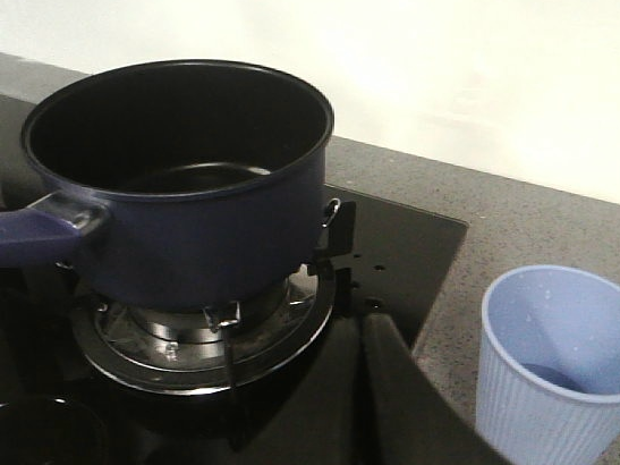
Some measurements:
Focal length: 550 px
> Estimate how much forward motion is left before the fingertips draw level with the pot @ <179, 168>.
(A) 29 cm
(B) 16 cm
(C) 53 cm
A
> Is the gripper going to be short of the pale blue ribbed cup @ <575, 351> even after moving 28 cm in the direction it points?
(A) Yes
(B) No
B
> Is the pale blue ribbed cup @ <575, 351> to the gripper's left or to its right?
(A) right
(B) left
A
> What is the lateral distance, with direction, from the gripper tips to the pot @ <179, 168>?
(A) right: 13 cm
(B) left: 13 cm
B
